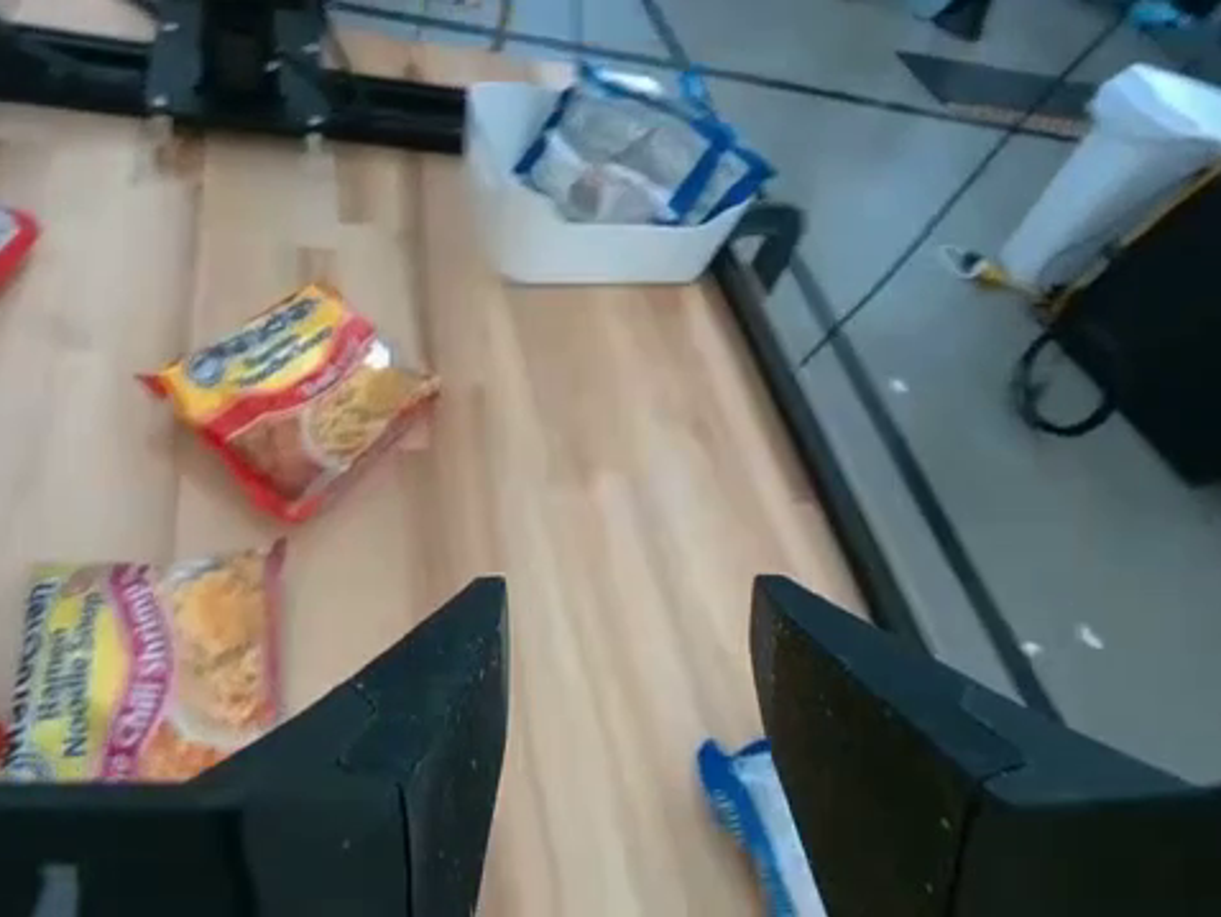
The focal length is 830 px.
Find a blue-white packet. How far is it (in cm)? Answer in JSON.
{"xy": [637, 157], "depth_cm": 60.7}
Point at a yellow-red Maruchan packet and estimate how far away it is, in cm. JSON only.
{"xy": [144, 701], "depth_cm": 32.2}
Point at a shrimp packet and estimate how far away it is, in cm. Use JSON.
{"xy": [297, 394], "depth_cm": 44.3}
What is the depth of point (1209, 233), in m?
1.98
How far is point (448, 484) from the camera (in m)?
0.48
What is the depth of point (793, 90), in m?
3.09
